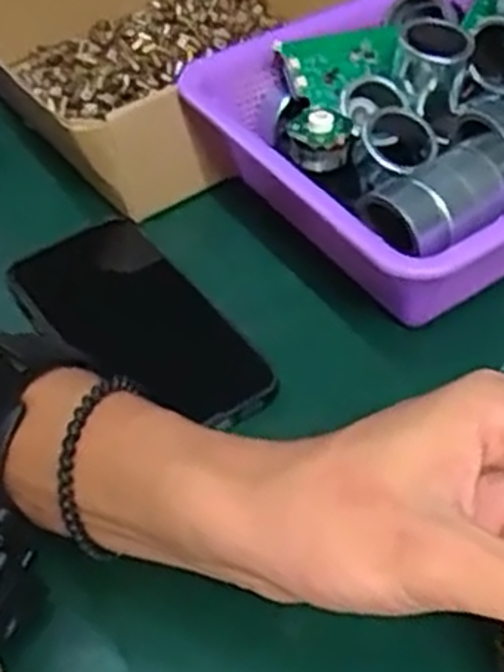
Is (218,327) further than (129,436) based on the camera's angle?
Yes

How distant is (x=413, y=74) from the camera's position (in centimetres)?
49.8

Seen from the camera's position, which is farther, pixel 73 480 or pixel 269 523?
pixel 73 480

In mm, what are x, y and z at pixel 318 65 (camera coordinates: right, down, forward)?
(35, -141, 499)

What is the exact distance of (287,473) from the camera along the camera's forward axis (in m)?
0.301

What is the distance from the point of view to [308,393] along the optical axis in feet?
1.411

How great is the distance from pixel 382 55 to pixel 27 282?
22.1 cm

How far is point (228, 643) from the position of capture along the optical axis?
1.213 ft

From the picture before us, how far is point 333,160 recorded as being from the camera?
47.3 centimetres

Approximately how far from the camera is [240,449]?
0.317 metres

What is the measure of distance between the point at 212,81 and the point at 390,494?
27.8 cm

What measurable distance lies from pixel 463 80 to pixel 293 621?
28.8cm

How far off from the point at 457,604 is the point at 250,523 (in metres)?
0.065

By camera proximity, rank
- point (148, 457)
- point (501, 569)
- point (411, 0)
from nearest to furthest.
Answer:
point (501, 569) → point (148, 457) → point (411, 0)

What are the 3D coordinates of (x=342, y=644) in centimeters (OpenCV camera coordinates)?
(3.3, 11.1, 36.1)

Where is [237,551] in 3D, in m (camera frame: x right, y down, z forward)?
(-0.004, 0.066, 0.306)

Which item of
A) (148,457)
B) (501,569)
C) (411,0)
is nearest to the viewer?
(501,569)

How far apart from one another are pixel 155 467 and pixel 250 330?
14.9 centimetres

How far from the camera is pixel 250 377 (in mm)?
446

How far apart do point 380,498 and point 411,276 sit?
13.5 centimetres

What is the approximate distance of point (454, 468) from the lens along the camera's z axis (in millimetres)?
293

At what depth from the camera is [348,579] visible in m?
0.287

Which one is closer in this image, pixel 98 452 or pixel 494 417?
pixel 494 417
